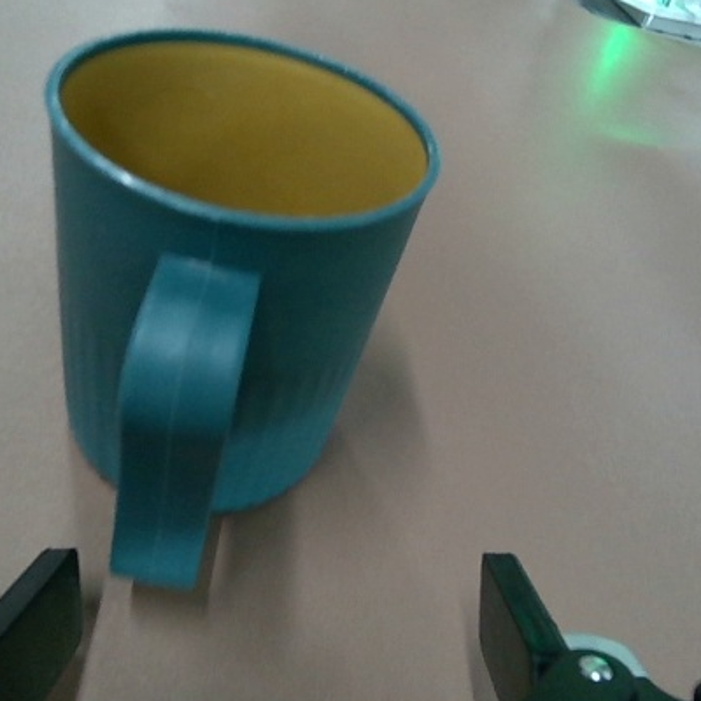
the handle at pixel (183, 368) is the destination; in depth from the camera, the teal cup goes closer
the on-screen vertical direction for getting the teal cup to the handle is down
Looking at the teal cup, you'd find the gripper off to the right in this shot.
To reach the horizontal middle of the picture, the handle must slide right.
